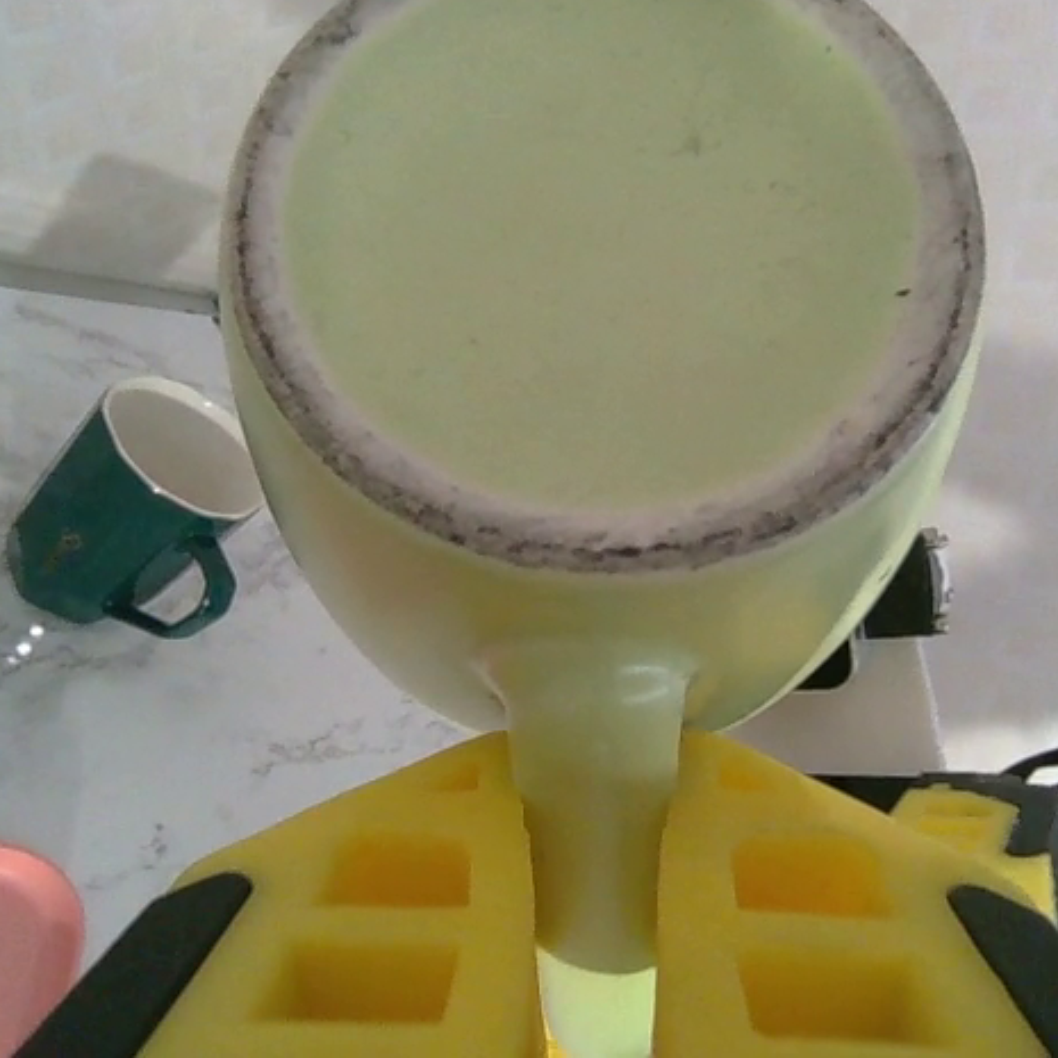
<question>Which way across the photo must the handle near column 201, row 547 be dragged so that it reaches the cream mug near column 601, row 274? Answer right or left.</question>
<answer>right</answer>
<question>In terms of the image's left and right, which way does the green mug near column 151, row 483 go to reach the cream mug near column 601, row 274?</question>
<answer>right</answer>
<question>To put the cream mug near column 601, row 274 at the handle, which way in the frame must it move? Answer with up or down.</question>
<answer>down</answer>
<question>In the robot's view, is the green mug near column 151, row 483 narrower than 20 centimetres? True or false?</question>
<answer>True.</answer>
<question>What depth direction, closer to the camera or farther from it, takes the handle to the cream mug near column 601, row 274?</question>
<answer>closer</answer>
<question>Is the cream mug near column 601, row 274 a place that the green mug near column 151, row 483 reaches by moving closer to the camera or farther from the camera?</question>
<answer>closer</answer>
